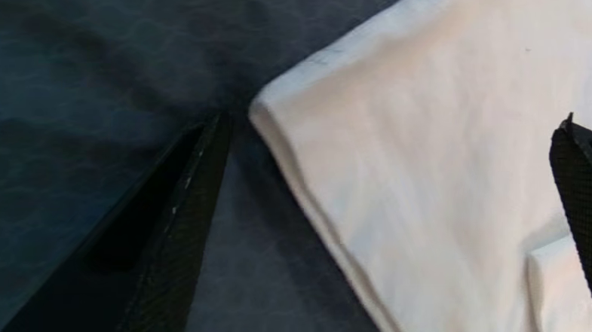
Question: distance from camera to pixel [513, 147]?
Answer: Approximately 16.1 centimetres

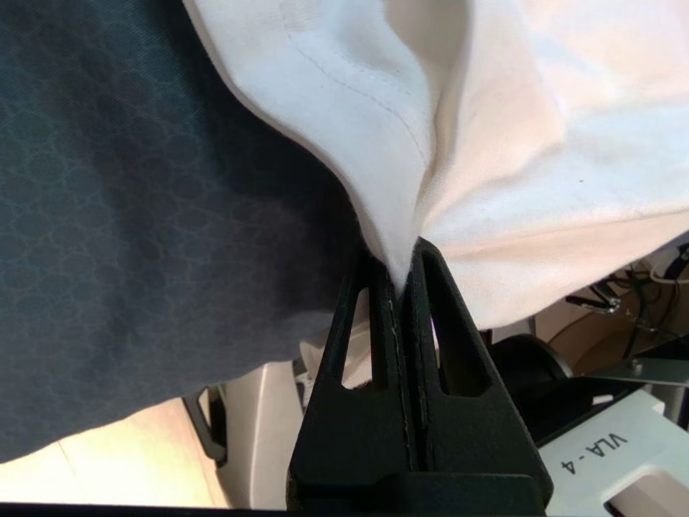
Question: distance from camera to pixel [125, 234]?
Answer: Approximately 13.1 centimetres

